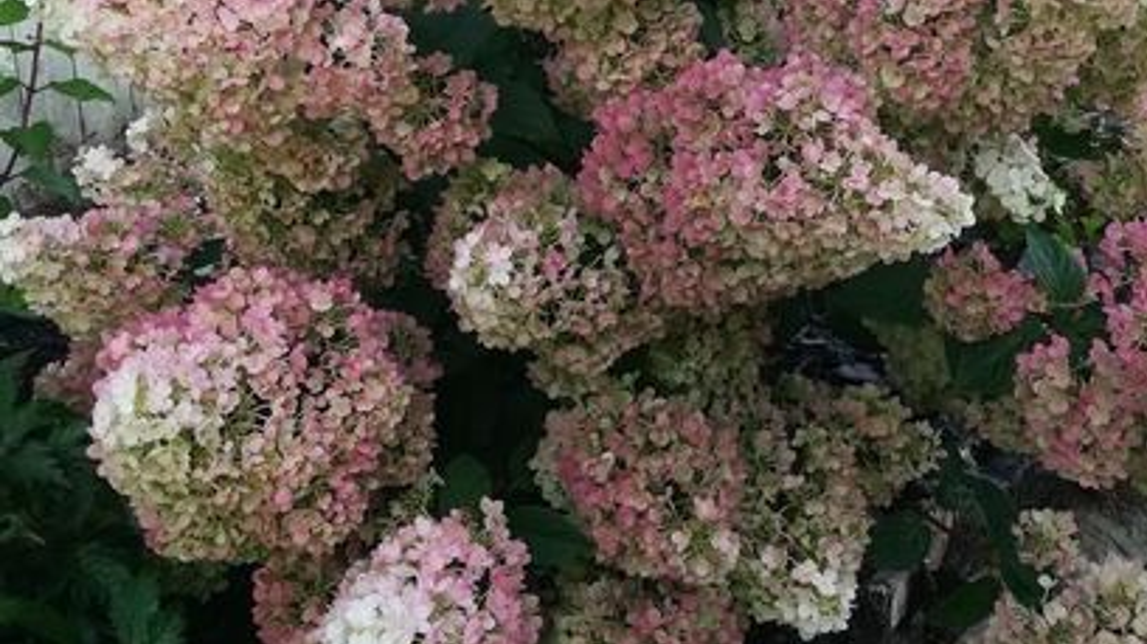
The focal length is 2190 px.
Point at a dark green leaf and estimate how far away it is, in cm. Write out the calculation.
Pixel: (990, 361)
Edge pixels: (954, 386), (1041, 330)
Size in the image = √((1041 - 954)² + (386 - 330)²) = 103 px
Real size ≈ 5.9 cm
Depth = focal length · real size / size in the image = 2190 · 5.9 / 103 = 125.4 cm
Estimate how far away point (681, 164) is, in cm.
111.2
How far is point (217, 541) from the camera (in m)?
1.12
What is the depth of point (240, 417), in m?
1.11
